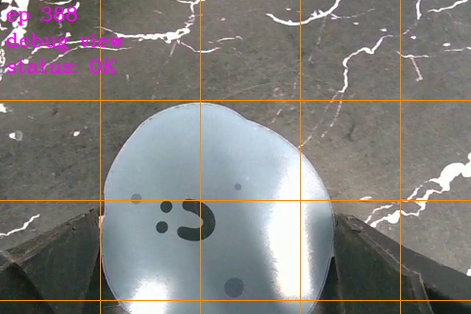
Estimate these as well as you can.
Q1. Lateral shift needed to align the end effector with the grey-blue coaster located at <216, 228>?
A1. right 1 millimetre

